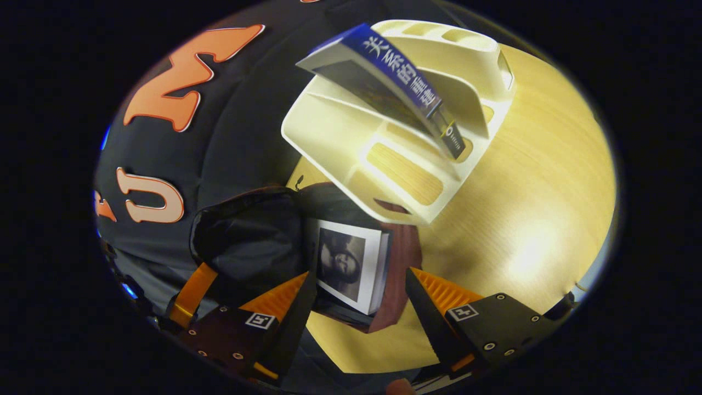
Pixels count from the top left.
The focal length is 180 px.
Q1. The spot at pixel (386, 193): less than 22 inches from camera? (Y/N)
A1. Y

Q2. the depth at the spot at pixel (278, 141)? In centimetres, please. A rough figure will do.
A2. about 50 centimetres

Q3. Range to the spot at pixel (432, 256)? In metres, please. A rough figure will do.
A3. about 0.23 metres

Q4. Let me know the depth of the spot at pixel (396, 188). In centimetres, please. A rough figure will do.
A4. about 29 centimetres

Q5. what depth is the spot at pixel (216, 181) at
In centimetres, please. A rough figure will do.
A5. about 42 centimetres

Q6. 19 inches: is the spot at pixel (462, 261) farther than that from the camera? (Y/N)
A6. N

